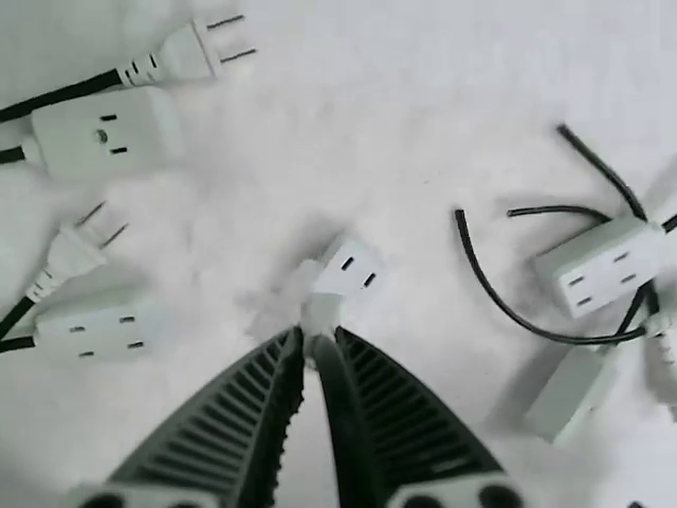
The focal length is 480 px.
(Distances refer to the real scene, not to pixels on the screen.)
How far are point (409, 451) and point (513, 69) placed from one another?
18.4 centimetres

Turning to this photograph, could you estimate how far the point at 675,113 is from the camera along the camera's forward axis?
0.740 feet

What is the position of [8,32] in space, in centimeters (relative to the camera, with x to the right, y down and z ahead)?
(-13.0, -8.8, 18.7)

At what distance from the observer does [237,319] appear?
8.92 inches

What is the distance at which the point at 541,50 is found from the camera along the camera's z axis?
211mm

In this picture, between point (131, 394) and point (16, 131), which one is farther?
point (131, 394)

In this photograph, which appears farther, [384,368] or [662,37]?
[662,37]

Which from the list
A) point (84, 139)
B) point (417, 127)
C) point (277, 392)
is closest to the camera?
point (277, 392)

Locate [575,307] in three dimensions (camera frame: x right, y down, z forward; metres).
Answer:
(0.110, 0.024, 0.222)

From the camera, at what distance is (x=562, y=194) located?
0.229m

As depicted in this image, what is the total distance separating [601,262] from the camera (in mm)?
214

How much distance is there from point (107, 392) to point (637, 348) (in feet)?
0.890

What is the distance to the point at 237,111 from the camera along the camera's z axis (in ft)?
0.668

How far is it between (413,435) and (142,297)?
0.501 ft

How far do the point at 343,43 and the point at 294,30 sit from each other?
0.82 inches

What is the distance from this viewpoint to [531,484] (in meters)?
0.270

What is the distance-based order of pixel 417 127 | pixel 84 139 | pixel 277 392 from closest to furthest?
1. pixel 277 392
2. pixel 84 139
3. pixel 417 127

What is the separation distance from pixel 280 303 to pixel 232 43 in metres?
0.115

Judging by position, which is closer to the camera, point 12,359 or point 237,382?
point 237,382

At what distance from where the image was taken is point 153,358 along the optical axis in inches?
8.91

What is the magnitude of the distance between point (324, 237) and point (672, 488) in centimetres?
26.2

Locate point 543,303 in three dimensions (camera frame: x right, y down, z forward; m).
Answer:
(0.104, 0.025, 0.243)

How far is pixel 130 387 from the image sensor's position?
22.8 centimetres
